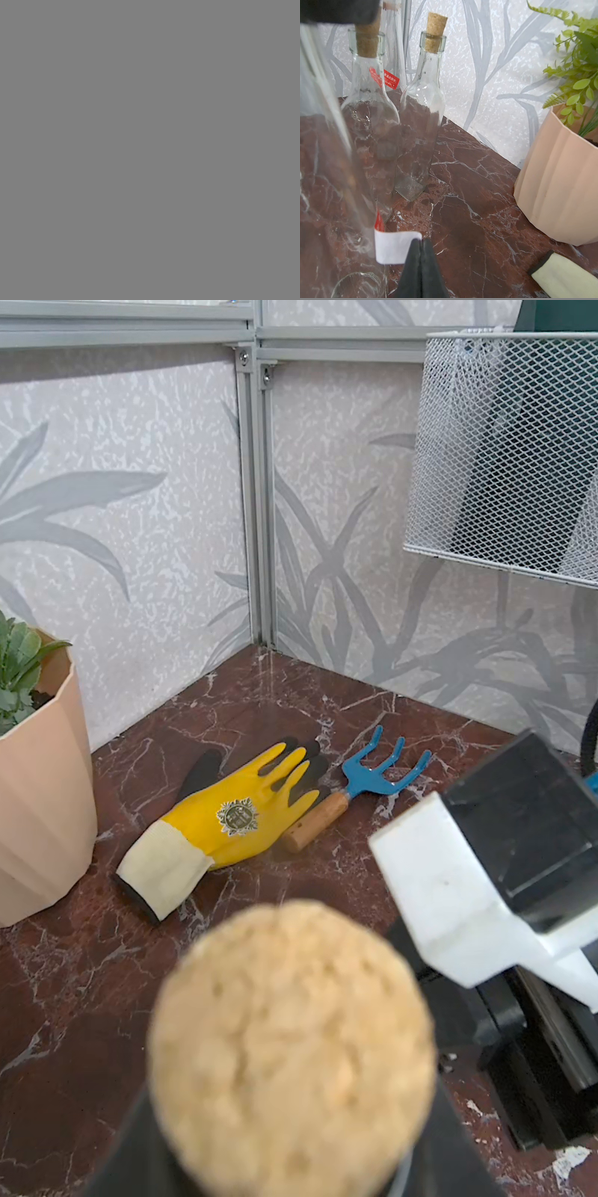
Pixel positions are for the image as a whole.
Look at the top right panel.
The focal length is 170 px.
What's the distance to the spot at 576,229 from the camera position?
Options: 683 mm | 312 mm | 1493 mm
312 mm
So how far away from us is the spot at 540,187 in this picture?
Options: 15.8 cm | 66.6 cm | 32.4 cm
32.4 cm
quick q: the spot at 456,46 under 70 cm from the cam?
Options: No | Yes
Yes
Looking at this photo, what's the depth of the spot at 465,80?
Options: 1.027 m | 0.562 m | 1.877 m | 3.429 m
0.562 m
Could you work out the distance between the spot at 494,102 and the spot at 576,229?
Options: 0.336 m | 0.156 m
0.336 m
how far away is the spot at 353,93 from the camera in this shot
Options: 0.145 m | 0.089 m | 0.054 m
0.145 m
